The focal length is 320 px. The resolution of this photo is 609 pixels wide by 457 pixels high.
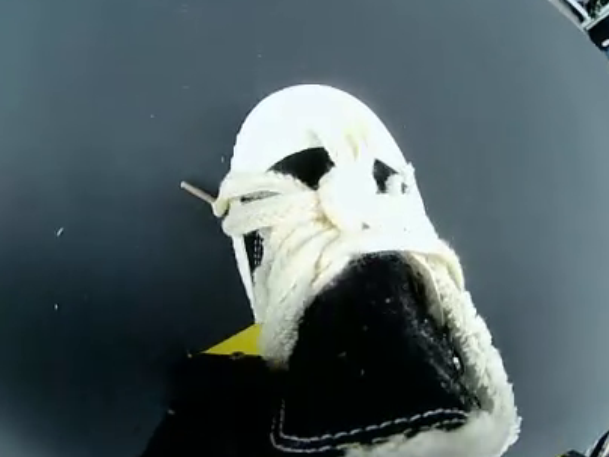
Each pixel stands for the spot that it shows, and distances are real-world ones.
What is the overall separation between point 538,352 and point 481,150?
183 millimetres

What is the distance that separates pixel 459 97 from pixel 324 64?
0.364 ft

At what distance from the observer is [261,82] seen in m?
0.181

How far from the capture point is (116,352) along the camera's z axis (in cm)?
14.6

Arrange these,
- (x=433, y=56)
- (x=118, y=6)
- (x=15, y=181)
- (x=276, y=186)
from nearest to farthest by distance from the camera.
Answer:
(x=276, y=186)
(x=15, y=181)
(x=118, y=6)
(x=433, y=56)

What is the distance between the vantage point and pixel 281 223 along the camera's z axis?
98 millimetres

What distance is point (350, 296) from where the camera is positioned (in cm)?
7.6

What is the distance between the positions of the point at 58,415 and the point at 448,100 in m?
0.352

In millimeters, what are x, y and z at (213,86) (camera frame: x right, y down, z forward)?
(-55, -86, 174)

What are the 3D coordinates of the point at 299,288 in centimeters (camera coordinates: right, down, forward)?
(-0.1, 1.6, 8.5)

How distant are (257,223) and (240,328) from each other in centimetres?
8.3

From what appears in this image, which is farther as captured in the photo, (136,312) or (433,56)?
(433,56)

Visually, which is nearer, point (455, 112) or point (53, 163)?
point (53, 163)

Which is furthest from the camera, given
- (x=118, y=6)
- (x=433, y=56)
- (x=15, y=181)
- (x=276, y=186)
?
(x=433, y=56)

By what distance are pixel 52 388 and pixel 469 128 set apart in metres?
0.341

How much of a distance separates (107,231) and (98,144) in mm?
53

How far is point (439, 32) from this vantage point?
22.1cm

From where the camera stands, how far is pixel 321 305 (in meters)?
0.078

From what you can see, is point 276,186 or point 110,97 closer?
point 276,186

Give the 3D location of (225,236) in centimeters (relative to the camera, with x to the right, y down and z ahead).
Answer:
(-4.2, 0.4, 16.7)

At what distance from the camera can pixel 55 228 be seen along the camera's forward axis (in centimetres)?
14.5

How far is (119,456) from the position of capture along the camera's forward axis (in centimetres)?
13.6

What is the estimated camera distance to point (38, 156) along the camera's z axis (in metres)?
0.145
